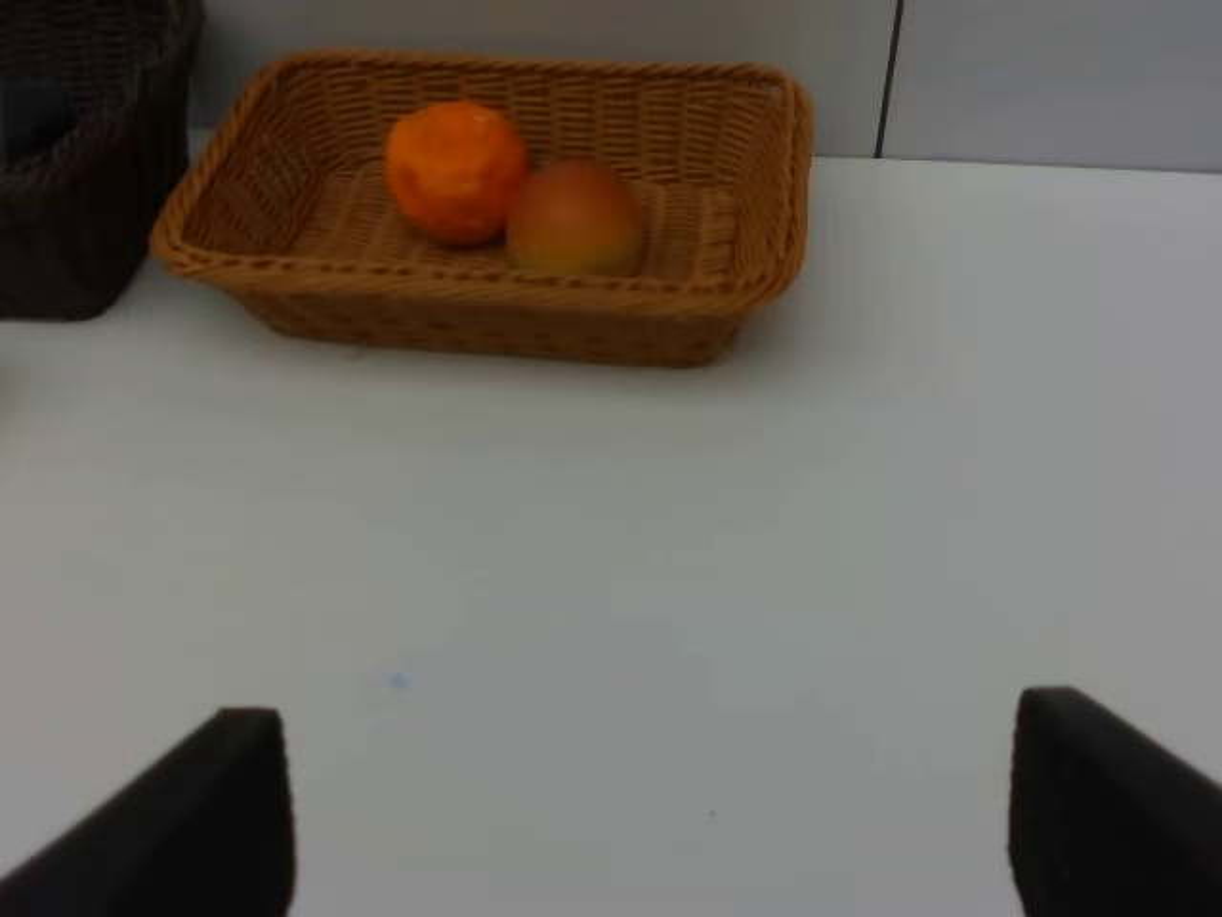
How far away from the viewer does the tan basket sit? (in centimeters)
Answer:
53.3 centimeters
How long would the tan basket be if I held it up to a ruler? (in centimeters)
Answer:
30.1 centimeters
